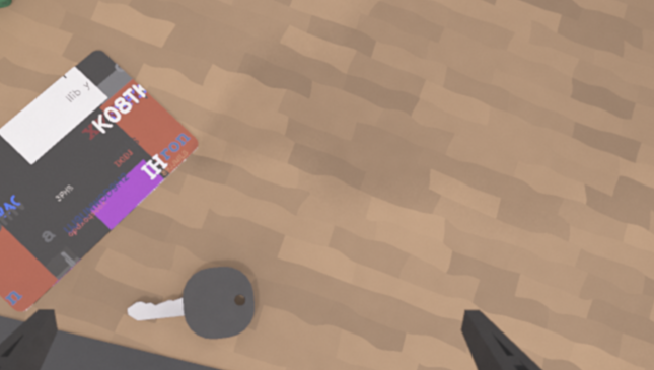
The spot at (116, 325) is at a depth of 19.2 centimetres.
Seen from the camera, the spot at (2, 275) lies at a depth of 18.8 centimetres.
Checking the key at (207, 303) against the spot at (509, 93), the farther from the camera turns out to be the spot at (509, 93).
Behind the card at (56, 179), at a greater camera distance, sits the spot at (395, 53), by 4.1 centimetres.
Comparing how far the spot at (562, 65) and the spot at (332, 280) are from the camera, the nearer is the spot at (332, 280).
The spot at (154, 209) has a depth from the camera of 20.5 centimetres.
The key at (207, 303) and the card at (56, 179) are 6.9 centimetres apart.
